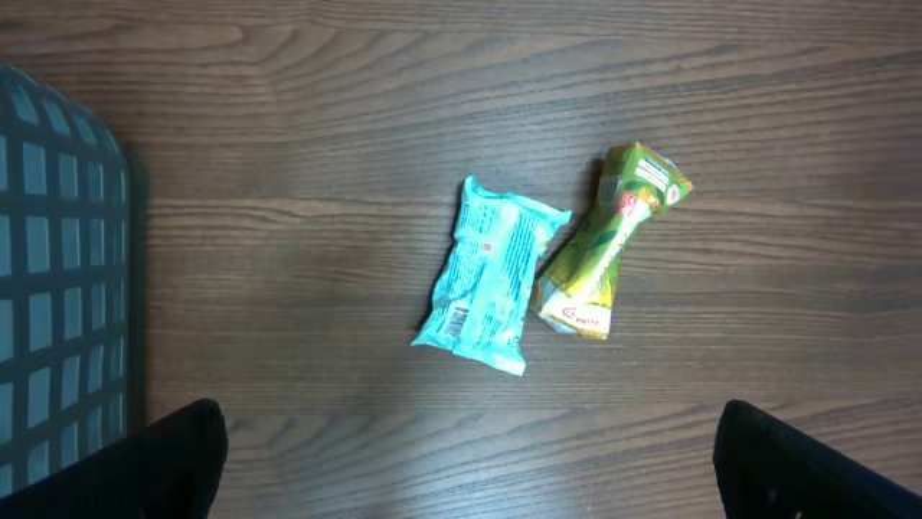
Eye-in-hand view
Determine the left-right offset of the teal packet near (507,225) from the fingertips. Use cm. A rough figure will do. Reply in plain English.

3 centimetres to the right to line up with the teal packet.

How far off is the barcode near (458,316) from the hand's fingertips? Use cm. A rough figure will do. Tell me briefly.

About 23 centimetres.

Would the gripper still be short of the teal packet after advancing 40 centimetres in the direction it points? True or false?

false

